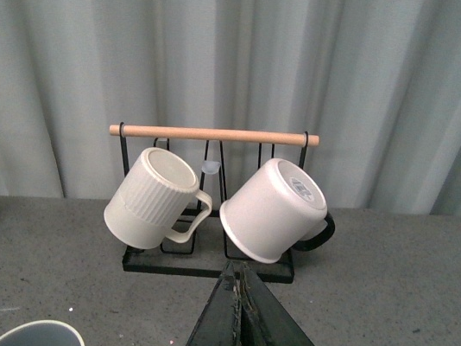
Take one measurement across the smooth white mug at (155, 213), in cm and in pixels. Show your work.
Actual size ~ 11.5 cm
Edge pixels: (134, 247), (187, 164)
Size in the image = sqrt((187 - 134)**2 + (247 - 164)**2) = 98 px
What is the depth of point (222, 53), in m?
0.47
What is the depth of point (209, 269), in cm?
45.9
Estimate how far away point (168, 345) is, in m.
0.37
